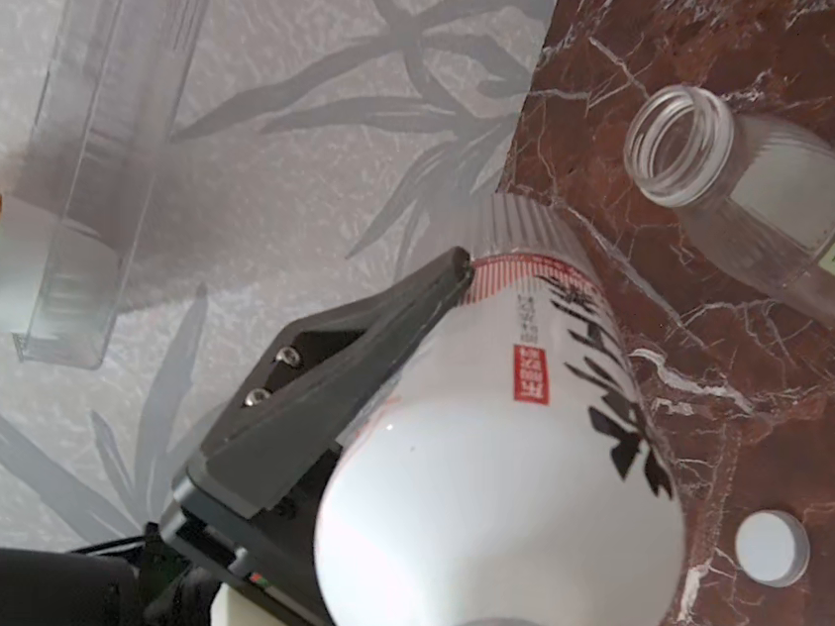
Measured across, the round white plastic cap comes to 1.6 inches.
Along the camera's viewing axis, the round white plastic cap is 15.2 inches out.
